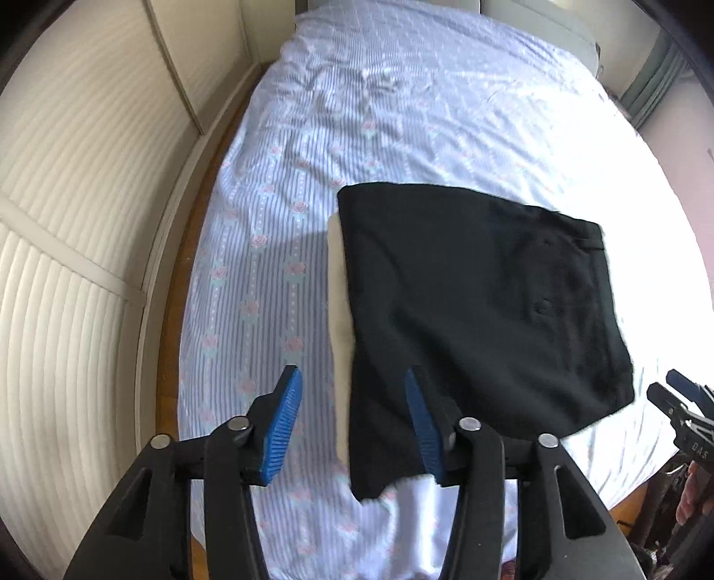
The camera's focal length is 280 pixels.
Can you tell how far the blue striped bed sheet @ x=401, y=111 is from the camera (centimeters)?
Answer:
37.2cm
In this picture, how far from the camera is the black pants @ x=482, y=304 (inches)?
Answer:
8.9in
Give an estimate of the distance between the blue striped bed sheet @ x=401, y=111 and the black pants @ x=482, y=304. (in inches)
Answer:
13.8in
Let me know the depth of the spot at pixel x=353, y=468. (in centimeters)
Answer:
21.3cm
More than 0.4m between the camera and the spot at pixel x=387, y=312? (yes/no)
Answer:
no
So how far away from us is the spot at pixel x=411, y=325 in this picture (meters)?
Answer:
0.209m
